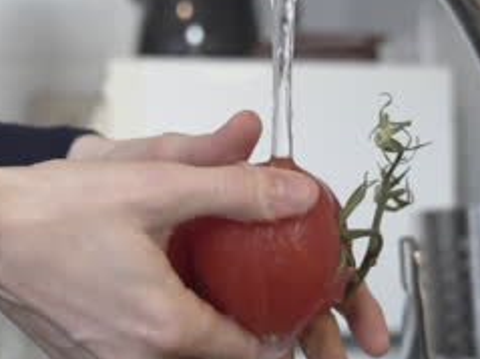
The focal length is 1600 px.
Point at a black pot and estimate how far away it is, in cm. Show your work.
Location: (197, 13)
Edges: (143, 19), (254, 11)
Apparent span = √((254 - 143)² + (19 - 11)²) = 111 px
True span ≈ 12.6 cm
Distance from the camera = focal length × true span / apparent span = 1600 × 12.6 / 111 = 181.6 cm
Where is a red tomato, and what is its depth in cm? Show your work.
Location: (266, 265)
Edges: (175, 267), (340, 261)
Apparent span = √((340 - 175)² + (267 - 261)²) = 165 px
True span ≈ 8.4 cm
Distance from the camera = focal length × true span / apparent span = 1600 × 8.4 / 165 = 81.5 cm
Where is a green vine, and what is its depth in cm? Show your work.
Location: (384, 193)
Edges: (348, 293), (392, 99)
Apparent span = √((392 - 348)² + (293 - 99)²) = 199 px
True span ≈ 10.7 cm
Distance from the camera = focal length × true span / apparent span = 1600 × 10.7 / 199 = 86.0 cm
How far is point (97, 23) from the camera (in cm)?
233.9
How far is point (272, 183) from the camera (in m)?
0.805
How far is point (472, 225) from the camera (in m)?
1.270
